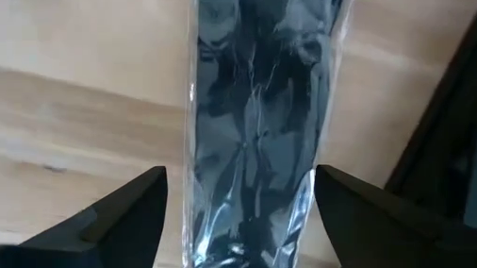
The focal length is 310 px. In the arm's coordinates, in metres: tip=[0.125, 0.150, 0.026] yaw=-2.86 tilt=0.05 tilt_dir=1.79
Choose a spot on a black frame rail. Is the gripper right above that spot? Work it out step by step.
Black frame rail: at (453, 107)
Going straight down, the gripper lands at: (239, 139)
Offset right in the image ≈ 0.092 m
Offset up in the image ≈ 0.016 m
Image right, in the arm's axes = (cos(yaw), sin(yaw)) = (cos(-2.86), sin(-2.86)) = (-0.961, -0.278)
Image up, in the arm's axes = (-sin(yaw), cos(yaw)) = (0.278, -0.961)
Move = offset right × image right + offset up × image up = 0.092 × (-0.961, -0.278) + 0.016 × (0.278, -0.961) = (-0.084, -0.041) m
New position = tip + move = (0.125, 0.150) + (-0.084, -0.041) = (0.041, 0.109) m
Length of the move = √((-0.084)² + (-0.041)²) = 0.093 m
Lined up (within 0.02 m)? 0.093 ≥ 0.02, so no
